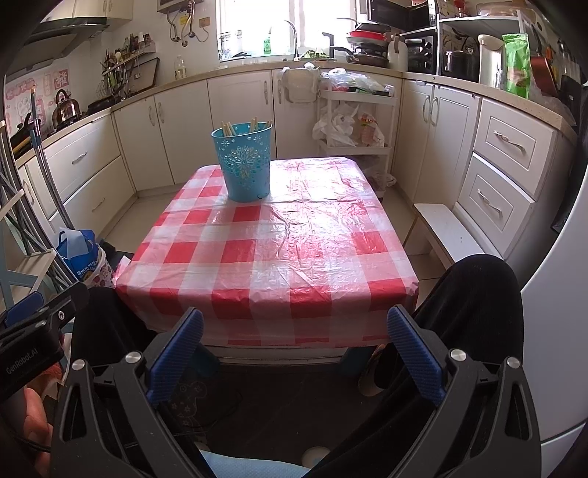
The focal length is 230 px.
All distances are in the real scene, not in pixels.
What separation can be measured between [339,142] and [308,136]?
0.272m

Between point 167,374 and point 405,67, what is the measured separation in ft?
5.508

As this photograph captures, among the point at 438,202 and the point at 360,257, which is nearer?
the point at 360,257

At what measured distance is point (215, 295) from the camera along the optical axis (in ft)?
0.995

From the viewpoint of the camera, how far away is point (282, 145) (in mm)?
1270

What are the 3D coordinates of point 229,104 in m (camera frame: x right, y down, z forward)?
(-0.375, -0.816, 1.085)

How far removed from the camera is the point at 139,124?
106.8cm

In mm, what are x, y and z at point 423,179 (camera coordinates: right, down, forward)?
(660, -340, 990)

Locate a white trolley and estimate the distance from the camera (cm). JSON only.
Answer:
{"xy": [354, 121], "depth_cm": 95.6}

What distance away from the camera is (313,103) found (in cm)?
108.2

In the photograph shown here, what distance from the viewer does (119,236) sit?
1.127 metres

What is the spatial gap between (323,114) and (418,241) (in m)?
0.778

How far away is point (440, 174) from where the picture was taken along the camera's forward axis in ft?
2.734

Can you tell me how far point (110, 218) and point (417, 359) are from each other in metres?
1.698

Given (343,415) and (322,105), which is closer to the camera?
(343,415)

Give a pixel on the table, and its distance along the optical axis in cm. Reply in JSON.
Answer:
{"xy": [279, 250], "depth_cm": 37.4}

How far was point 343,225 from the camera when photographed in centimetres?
41.8

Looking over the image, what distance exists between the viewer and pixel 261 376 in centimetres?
59.7

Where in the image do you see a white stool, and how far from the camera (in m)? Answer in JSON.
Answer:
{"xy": [452, 235], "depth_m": 0.646}

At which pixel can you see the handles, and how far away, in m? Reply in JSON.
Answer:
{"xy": [253, 123], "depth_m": 0.474}

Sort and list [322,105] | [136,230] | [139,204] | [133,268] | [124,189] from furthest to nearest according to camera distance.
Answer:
[139,204]
[124,189]
[136,230]
[322,105]
[133,268]
